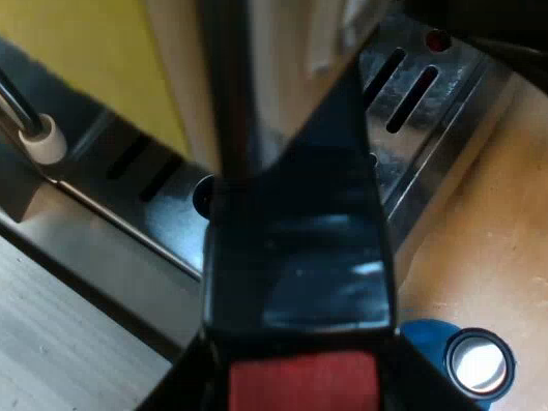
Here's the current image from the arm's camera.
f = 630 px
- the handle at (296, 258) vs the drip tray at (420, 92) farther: drip tray
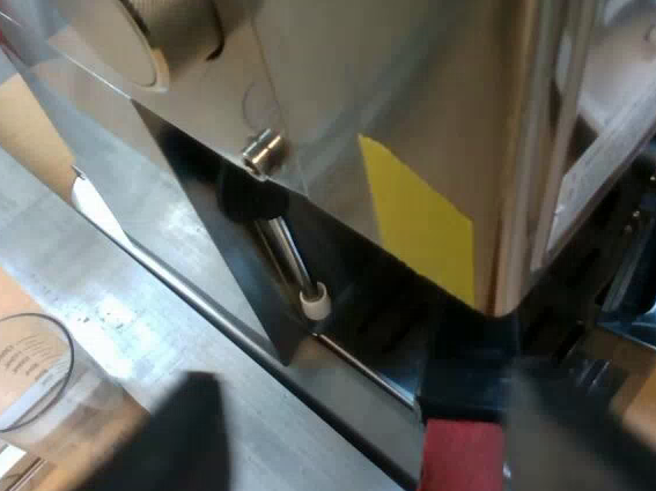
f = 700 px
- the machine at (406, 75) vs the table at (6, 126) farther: table
